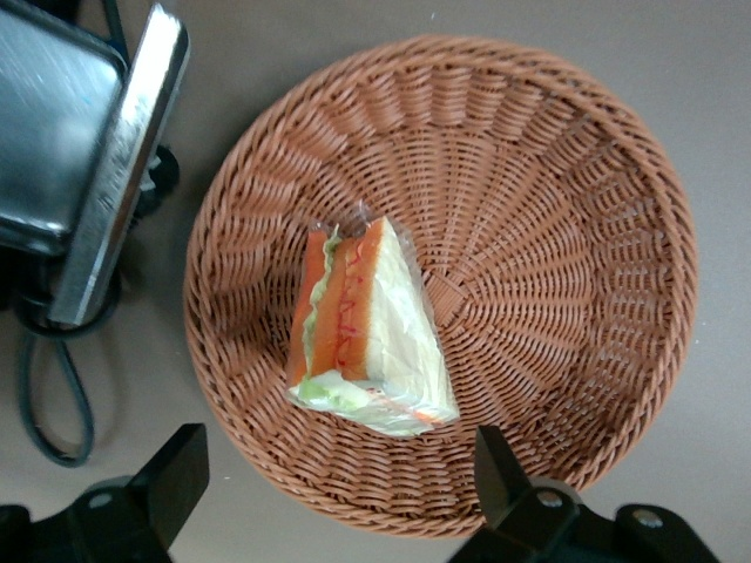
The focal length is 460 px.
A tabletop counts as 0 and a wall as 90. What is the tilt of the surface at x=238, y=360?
roughly 60 deg
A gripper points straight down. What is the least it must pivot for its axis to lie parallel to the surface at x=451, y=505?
roughly 37 deg
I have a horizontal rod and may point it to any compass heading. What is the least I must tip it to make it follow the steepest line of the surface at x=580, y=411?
roughly 62 deg
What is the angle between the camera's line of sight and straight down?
roughly 11 deg
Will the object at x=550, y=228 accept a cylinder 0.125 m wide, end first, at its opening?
yes
